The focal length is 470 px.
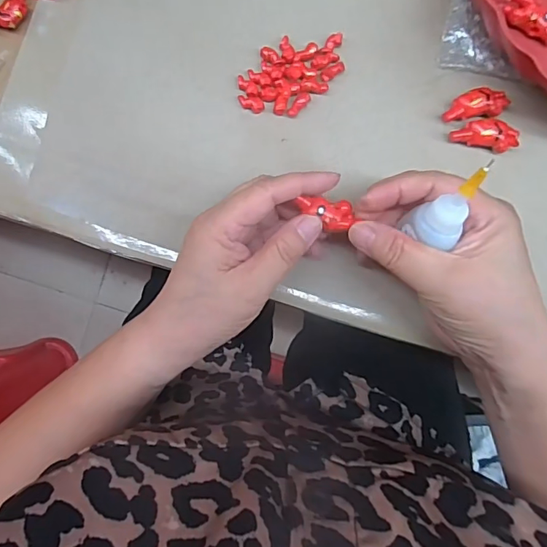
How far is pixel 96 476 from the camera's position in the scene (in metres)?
0.20

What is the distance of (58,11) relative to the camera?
0.30 meters

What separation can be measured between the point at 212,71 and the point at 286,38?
0.180 feet

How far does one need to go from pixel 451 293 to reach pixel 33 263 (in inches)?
38.70

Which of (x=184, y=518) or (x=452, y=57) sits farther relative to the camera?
(x=452, y=57)

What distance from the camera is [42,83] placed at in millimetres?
295

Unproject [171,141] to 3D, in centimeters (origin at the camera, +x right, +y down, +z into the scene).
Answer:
(-7.1, -9.1, 30.5)

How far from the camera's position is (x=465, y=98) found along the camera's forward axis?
31.1 centimetres

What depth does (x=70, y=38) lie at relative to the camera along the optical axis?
11.66 inches

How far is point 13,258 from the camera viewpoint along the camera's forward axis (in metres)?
0.98

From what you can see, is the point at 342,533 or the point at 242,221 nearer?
the point at 342,533

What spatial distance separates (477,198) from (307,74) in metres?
0.13

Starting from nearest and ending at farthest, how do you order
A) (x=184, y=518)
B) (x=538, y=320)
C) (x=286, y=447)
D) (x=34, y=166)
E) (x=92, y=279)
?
(x=184, y=518)
(x=286, y=447)
(x=538, y=320)
(x=34, y=166)
(x=92, y=279)

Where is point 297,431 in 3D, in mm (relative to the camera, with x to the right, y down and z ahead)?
(9, 75, 247)

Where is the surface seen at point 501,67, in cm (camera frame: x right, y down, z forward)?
(14.6, -13.7, 31.8)

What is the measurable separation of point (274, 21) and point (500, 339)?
23.9 cm

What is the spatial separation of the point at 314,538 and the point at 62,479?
10.1 centimetres

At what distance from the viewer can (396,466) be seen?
23.8 cm

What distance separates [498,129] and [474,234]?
0.304 feet

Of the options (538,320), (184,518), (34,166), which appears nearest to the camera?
(184,518)

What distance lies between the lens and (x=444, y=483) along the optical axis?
0.773 feet

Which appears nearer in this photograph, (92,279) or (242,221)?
(242,221)

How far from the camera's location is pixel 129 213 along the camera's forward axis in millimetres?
306
